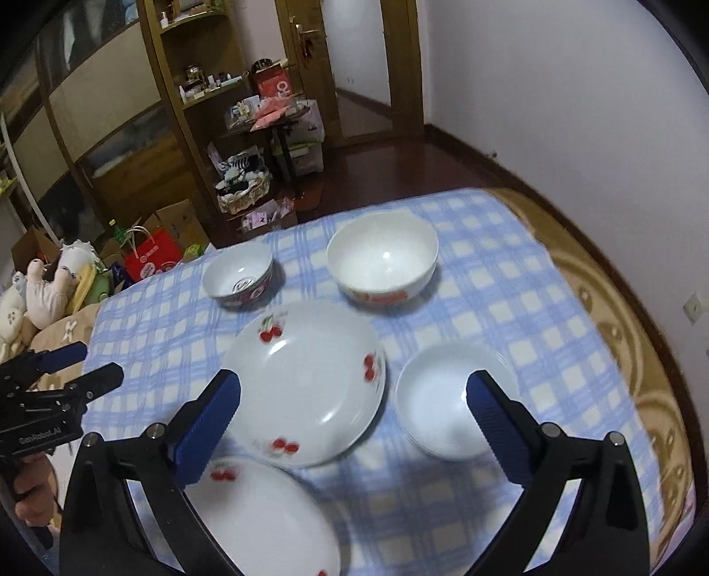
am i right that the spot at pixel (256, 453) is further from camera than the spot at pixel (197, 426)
Yes
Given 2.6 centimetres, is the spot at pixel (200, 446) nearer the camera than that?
No
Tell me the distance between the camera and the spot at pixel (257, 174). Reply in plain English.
Relative to the camera, the spot at pixel (257, 174) sits at a depth of 119.2 centimetres.
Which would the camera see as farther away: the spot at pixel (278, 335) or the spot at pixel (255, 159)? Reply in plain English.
When the spot at pixel (278, 335) and the spot at pixel (255, 159) are compared by camera distance, the farther is the spot at pixel (255, 159).
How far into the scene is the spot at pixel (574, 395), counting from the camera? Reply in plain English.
Measured from the camera, the spot at pixel (574, 395) is 21.5 centimetres away.
